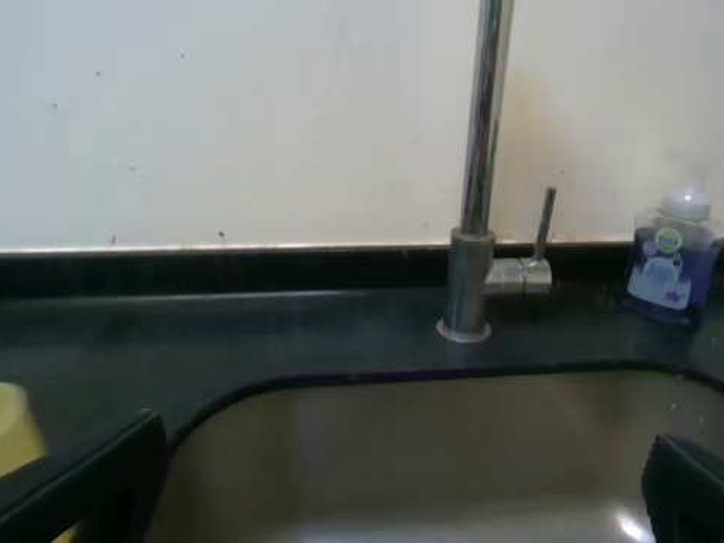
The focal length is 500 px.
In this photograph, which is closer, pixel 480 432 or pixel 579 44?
pixel 480 432

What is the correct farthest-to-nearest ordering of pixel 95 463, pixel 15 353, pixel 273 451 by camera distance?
pixel 15 353 → pixel 273 451 → pixel 95 463

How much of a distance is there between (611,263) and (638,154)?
115 millimetres

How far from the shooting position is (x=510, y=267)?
40.5 cm

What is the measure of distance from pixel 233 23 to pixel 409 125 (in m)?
0.172

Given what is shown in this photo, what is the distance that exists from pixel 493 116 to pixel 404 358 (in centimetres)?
20.1

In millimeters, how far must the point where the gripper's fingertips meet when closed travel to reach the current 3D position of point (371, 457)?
320

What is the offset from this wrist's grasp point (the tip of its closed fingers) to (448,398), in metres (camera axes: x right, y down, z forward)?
(0.060, 0.065, 0.288)

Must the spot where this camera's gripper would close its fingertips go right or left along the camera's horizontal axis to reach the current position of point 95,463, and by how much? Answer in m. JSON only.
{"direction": "left", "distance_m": 0.051}

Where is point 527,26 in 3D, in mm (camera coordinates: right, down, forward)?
(149, -221, 434)

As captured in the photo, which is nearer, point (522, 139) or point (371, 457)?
point (371, 457)

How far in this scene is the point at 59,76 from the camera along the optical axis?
436mm

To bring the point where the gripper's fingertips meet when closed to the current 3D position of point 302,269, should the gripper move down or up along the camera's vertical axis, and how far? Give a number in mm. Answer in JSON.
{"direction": "up", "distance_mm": 38}

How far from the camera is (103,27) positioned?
16.63 inches

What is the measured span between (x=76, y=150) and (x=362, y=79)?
0.862 ft

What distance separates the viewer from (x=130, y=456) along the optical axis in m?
0.089

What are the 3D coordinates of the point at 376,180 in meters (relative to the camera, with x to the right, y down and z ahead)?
(0.015, -0.089, 0.483)

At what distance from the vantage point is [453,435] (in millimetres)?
394

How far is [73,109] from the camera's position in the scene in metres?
0.448

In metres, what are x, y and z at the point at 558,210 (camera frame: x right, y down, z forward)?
(0.207, -0.064, 0.503)

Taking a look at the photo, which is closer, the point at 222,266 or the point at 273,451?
the point at 273,451

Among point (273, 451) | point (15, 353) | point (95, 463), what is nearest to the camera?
point (95, 463)

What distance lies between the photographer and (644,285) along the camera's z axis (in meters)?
0.451

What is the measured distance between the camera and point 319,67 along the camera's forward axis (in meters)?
0.441

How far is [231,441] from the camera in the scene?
0.361m

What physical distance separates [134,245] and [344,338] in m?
0.232

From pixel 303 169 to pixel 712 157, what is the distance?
0.425 m
